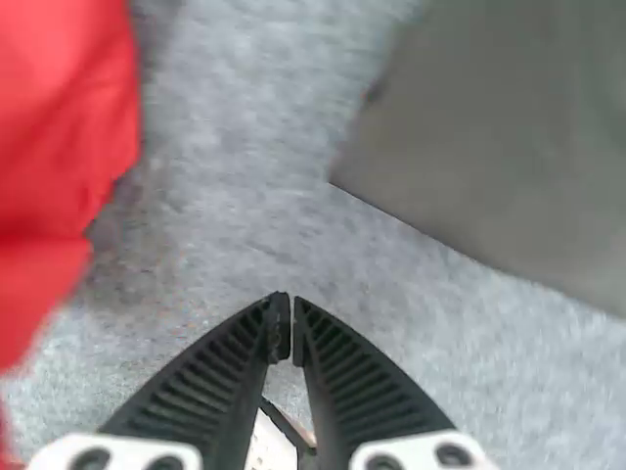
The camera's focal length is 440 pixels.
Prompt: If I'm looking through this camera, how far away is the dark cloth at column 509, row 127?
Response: 8.4 in

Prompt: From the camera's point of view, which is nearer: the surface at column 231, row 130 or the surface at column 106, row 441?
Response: The surface at column 106, row 441

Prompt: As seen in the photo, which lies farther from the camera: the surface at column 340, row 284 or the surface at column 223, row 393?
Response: The surface at column 340, row 284

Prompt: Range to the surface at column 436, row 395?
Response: 10.8 in

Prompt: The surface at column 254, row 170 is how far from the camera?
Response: 8.8 in

